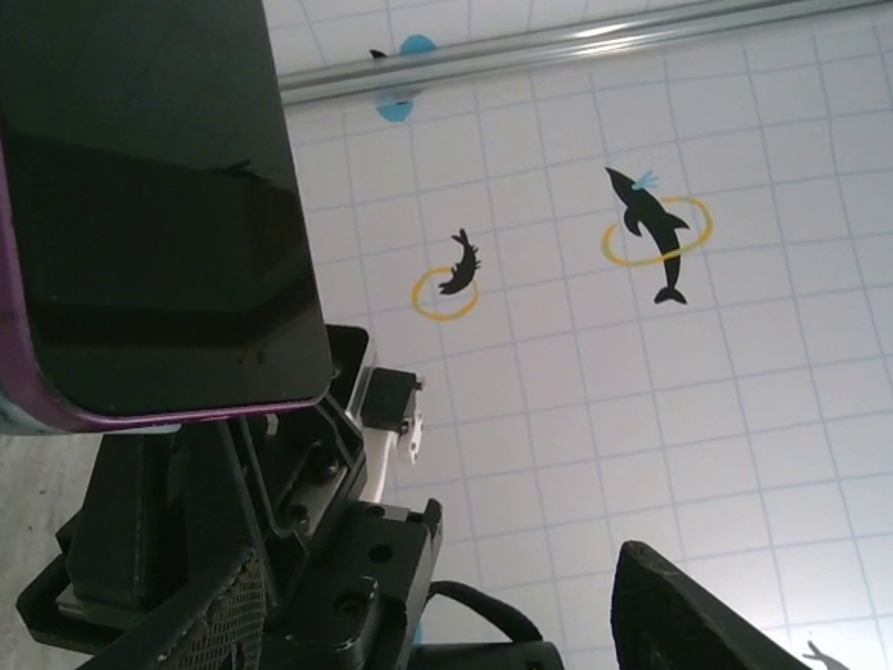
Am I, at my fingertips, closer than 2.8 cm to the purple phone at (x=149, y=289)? no
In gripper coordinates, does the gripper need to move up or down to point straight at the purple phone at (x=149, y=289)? up
